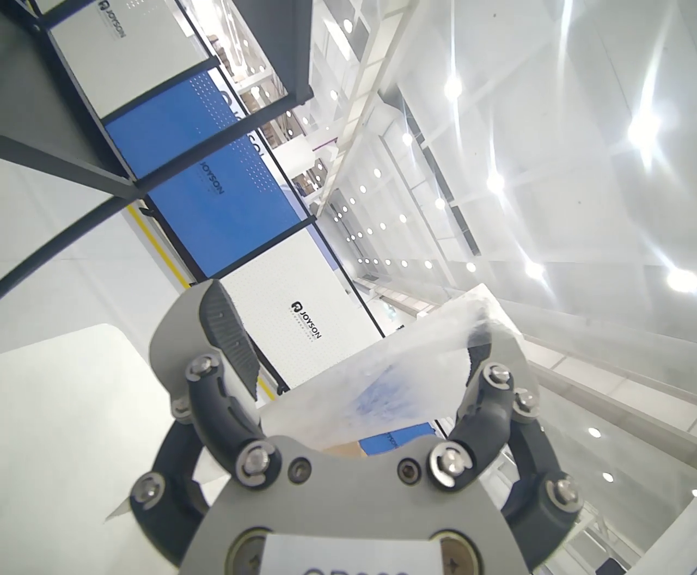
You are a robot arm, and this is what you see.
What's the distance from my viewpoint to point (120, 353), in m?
0.385 m
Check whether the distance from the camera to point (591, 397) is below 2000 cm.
yes
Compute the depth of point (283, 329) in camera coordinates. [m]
2.348 m
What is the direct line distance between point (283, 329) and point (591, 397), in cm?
944.8 cm
